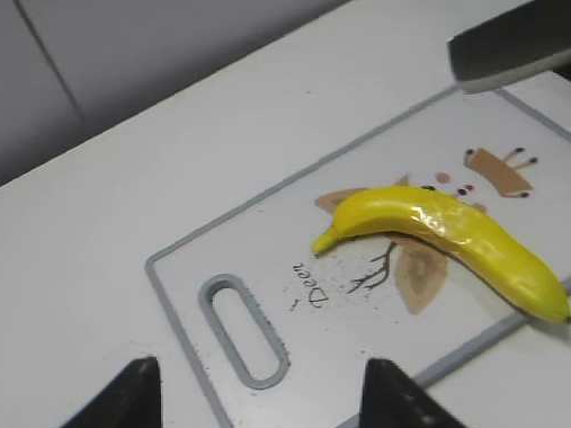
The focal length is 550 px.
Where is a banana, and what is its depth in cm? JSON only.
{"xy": [455, 228], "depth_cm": 40.5}
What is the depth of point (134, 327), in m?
0.464
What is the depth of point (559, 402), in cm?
35.7
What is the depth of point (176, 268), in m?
0.484
